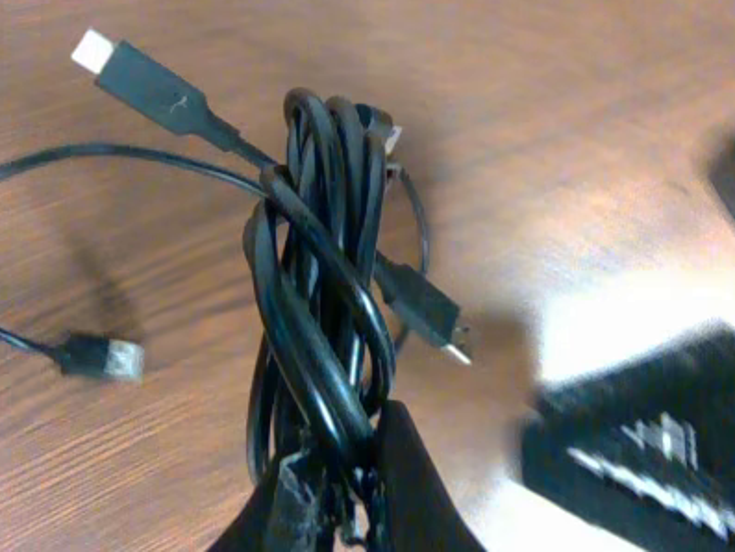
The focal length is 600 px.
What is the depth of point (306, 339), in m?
0.077
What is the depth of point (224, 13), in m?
0.260
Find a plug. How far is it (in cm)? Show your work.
Location: (100, 358)
Opposite edges: (55, 352), (141, 363)
Size in the image = √((141 − 55)² + (363 − 352)²) = 87 px
Actual size ≈ 2.9 cm
Depth = focal length × actual size ÷ size in the image = 600 × 2.9 ÷ 87 = 20.0 cm
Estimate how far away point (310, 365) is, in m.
0.076
